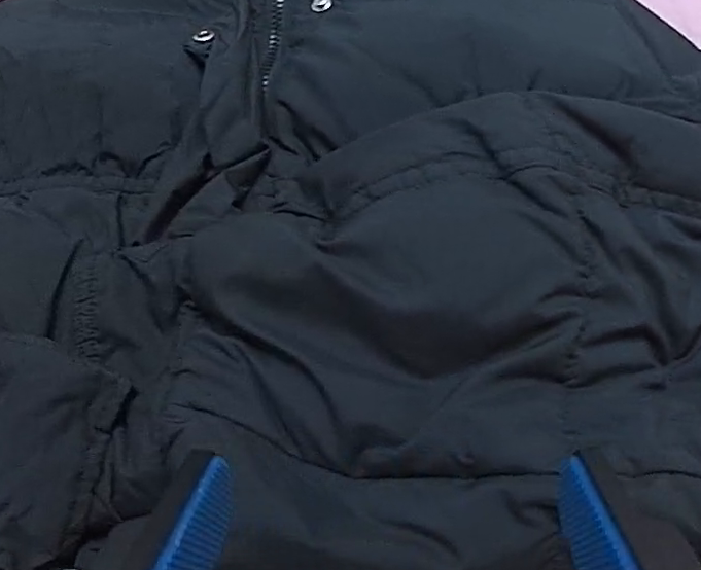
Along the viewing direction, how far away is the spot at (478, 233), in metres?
0.186 m
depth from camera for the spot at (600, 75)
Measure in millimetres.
243 mm
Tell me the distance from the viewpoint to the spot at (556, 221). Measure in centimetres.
18.4 cm
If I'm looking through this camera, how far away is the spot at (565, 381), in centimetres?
16.8 cm
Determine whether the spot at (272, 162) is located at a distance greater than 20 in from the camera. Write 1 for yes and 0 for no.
0
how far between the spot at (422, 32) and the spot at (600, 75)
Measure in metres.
0.082 m
